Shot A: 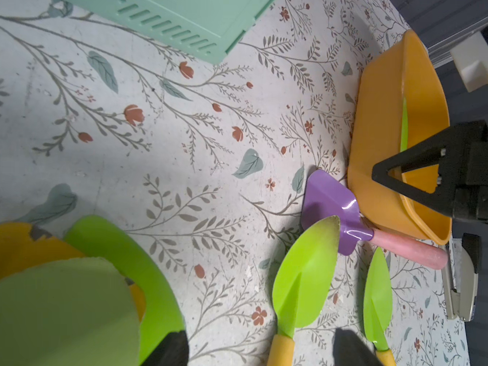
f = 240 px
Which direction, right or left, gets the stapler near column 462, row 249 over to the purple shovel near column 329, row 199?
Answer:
Left.
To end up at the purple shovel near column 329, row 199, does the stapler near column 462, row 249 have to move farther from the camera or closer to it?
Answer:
Closer.
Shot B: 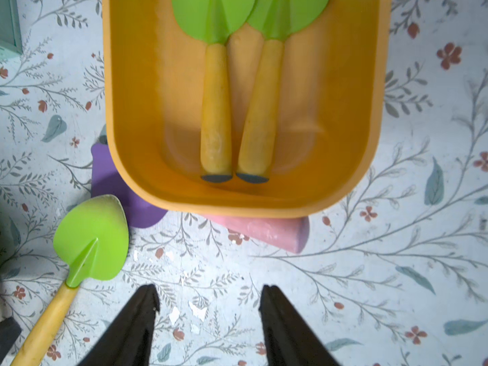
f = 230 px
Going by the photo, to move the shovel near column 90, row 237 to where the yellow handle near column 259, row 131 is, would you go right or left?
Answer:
Right.
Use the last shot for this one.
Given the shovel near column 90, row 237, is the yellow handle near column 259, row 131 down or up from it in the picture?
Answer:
Up.
